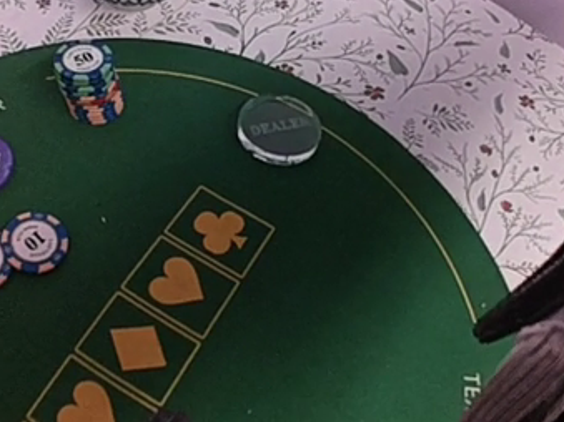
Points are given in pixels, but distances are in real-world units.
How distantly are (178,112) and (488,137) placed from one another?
0.26 meters

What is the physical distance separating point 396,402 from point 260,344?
84mm

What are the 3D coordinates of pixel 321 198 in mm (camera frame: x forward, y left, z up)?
(379, -27, 8)

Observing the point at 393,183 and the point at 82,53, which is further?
the point at 393,183

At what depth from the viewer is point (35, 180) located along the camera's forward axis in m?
0.34

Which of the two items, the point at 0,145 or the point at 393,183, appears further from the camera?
the point at 393,183

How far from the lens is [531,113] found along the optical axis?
49.1 cm

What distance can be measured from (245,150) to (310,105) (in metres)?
0.07

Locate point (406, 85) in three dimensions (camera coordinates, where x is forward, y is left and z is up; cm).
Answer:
(46.8, -10.6, 10.8)

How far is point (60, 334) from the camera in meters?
0.29

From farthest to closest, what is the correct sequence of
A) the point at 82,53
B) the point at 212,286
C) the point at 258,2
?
the point at 258,2 → the point at 82,53 → the point at 212,286

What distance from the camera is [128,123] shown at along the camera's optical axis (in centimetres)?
37.8

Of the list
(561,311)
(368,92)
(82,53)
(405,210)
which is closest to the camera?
(561,311)

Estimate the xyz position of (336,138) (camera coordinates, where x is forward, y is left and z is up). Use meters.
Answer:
(0.413, -0.040, 0.053)

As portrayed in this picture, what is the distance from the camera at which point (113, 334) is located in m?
0.30

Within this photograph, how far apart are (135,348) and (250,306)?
0.231ft

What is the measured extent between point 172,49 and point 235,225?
16.4 centimetres

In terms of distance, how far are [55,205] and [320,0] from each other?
32.0 cm

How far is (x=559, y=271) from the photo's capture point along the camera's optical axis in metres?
0.12

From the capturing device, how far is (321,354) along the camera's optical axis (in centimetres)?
31.6

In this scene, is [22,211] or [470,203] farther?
[470,203]

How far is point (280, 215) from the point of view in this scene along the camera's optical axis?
364mm

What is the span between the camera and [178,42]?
1.423 ft
